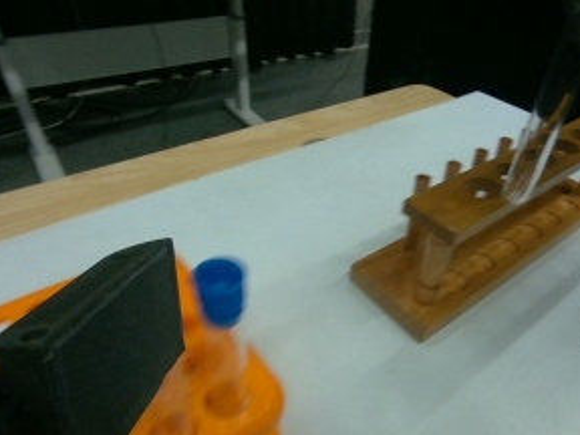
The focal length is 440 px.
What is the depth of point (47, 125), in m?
1.652
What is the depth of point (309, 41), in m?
2.395
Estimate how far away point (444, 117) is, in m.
0.514
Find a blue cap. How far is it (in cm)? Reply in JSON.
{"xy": [218, 274], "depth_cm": 13.4}
